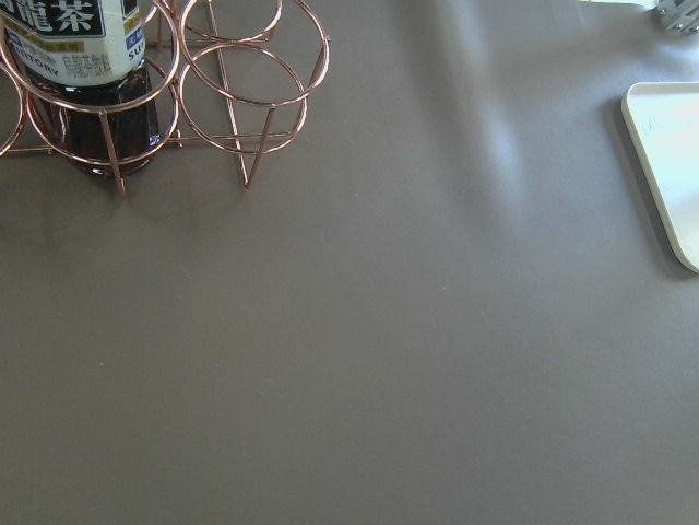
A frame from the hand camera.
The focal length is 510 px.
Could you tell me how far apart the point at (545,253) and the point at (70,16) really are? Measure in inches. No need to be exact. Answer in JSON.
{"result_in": 16}
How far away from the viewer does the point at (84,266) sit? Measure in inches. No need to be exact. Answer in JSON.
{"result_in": 13}
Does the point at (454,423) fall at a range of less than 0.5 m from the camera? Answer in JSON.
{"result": true}
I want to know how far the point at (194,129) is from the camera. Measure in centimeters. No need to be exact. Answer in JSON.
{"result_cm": 33}
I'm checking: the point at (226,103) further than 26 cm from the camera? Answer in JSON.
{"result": true}
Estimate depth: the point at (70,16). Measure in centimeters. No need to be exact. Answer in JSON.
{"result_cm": 23}
